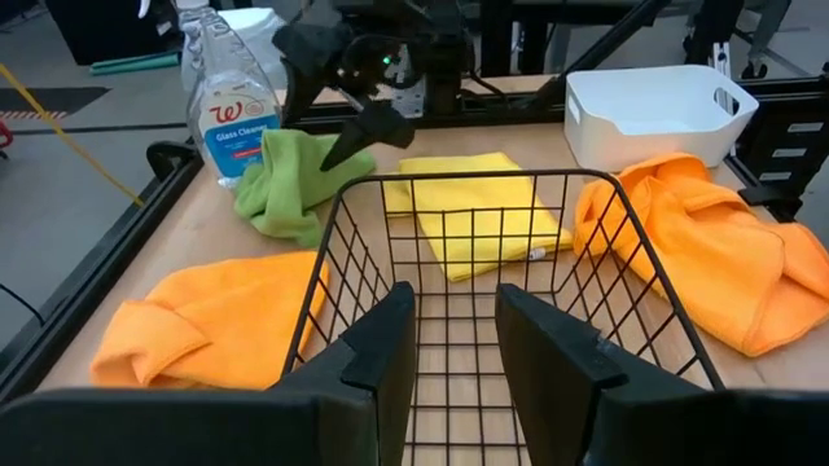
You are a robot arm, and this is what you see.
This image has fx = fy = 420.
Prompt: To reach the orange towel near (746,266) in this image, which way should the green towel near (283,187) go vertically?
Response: down

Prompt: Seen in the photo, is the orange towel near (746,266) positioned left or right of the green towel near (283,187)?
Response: right

